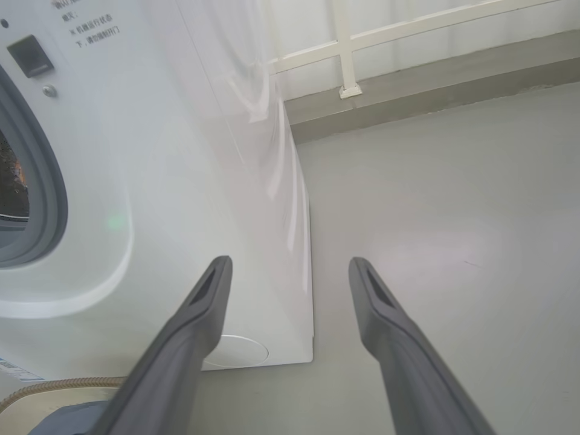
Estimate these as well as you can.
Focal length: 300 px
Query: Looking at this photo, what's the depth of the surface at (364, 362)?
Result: Approx. 42.2 cm
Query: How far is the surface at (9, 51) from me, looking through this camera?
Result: Approx. 17.8 cm
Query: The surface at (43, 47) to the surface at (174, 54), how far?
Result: Approx. 8.9 cm
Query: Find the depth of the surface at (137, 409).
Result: Approx. 5.3 cm
